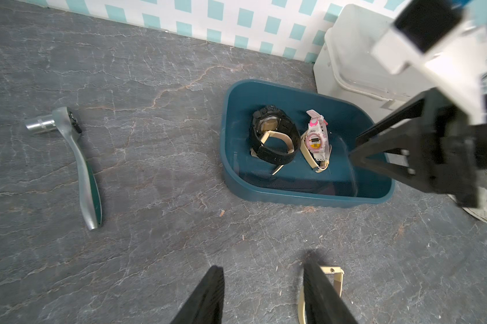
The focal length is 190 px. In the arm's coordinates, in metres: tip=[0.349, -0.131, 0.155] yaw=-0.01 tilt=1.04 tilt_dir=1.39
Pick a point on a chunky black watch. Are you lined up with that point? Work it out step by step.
Chunky black watch: at (271, 119)
Where the gripper would land if lowered straight down: (225, 284)
Offset right in the picture ≈ 0.043 m
Offset up in the picture ≈ 0.197 m
Picture right, in the arm's axes = (cos(yaw), sin(yaw)) = (cos(-0.01), sin(-0.01)) = (1.000, -0.010)
Picture up, in the arm's axes = (-sin(yaw), cos(yaw)) = (0.010, 1.000)
Move = offset right * picture right + offset up * picture up = 0.043 * (1.000, -0.010) + 0.197 * (0.010, 1.000) = (0.045, 0.197) m
New position = tip + move = (0.349, -0.131) + (0.045, 0.197) = (0.394, 0.066) m
Distance to move = sqrt(0.045^2 + 0.197^2) = 0.202 m
Lined up (within 0.02 m)? 0.202 >= 0.02, so no
